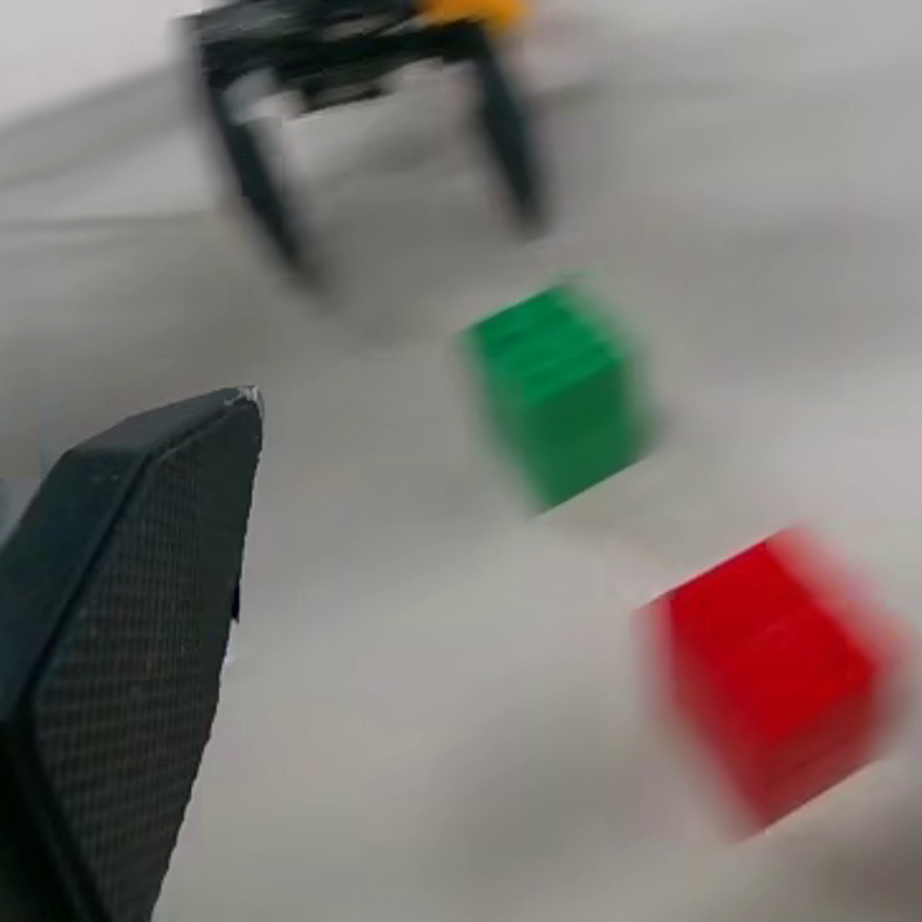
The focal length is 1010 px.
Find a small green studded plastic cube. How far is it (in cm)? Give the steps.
Position in the image: (555, 369)
Edges: (519, 302), (607, 478)
Size in the image = √((607 − 519)² + (478 − 302)²) = 197 px
Physical size ≈ 4.5 cm
Depth = focal length × physical size / size in the image = 1010 × 4.5 / 197 = 23.1 cm
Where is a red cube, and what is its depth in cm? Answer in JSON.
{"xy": [779, 663], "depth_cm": 15.5}
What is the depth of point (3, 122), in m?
0.420
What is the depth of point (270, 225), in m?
0.287
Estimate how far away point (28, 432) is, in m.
0.276
